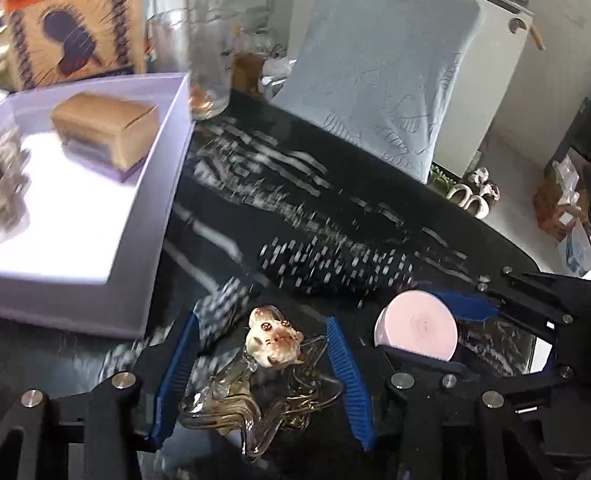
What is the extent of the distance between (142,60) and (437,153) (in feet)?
5.069

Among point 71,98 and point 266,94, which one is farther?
point 266,94

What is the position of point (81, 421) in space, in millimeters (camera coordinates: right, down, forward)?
(-53, 47, 58)

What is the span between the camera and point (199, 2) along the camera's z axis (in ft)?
5.360

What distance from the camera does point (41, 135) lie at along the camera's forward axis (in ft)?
0.853

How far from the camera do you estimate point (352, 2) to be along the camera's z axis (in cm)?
63.9

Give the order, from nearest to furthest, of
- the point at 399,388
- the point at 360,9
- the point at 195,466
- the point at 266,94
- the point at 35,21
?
the point at 399,388
the point at 195,466
the point at 35,21
the point at 360,9
the point at 266,94

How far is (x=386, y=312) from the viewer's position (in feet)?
0.564

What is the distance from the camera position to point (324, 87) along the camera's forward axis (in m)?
0.750

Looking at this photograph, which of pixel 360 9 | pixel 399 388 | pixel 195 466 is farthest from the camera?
pixel 360 9

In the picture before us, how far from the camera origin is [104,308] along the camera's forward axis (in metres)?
0.136

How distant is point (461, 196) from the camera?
1.440 m

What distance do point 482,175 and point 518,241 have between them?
16.03 inches

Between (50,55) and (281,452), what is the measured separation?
0.400 meters

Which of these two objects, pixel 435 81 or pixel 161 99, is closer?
pixel 161 99

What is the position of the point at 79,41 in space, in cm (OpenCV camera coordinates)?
(-21.8, -20.9, 22.9)

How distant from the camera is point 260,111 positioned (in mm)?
331

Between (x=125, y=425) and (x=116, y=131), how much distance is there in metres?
0.198

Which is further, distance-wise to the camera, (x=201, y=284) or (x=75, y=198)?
(x=75, y=198)

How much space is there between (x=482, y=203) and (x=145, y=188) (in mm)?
1595

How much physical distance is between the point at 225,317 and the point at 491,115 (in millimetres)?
1582

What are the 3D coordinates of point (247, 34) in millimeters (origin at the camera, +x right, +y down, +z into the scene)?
(-260, -1244, 1634)

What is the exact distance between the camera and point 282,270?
186 millimetres
